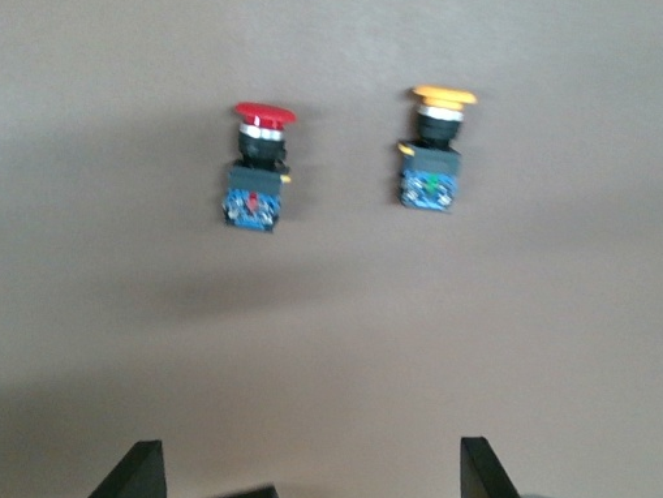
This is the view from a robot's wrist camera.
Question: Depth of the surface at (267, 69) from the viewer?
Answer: I'd say 12.9 inches.

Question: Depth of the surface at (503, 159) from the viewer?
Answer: I'd say 13.8 inches.

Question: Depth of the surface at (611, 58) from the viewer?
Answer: I'd say 13.2 inches.

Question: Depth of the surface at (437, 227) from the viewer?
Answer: I'd say 14.3 inches.

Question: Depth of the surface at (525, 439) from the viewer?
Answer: I'd say 16.7 inches.

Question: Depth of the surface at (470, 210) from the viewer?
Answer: I'd say 14.2 inches.

